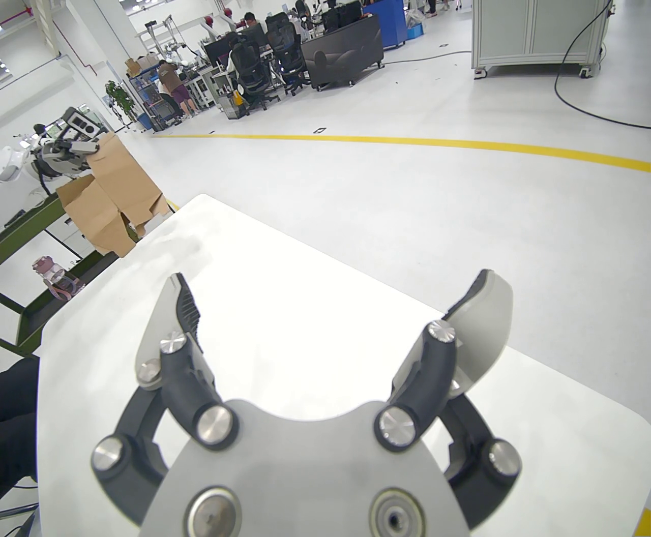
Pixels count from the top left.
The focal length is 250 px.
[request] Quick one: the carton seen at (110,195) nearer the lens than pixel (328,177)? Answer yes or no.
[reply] Yes.
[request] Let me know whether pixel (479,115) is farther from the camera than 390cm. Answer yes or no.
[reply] No.
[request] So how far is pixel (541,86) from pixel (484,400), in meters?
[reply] Just about 2.753m.
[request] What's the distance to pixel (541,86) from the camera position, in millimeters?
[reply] Its depth is about 1808mm.
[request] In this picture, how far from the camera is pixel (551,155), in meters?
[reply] Roughly 1.256m from the viewpoint.
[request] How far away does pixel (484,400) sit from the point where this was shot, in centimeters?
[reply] About 22.2cm from the camera.
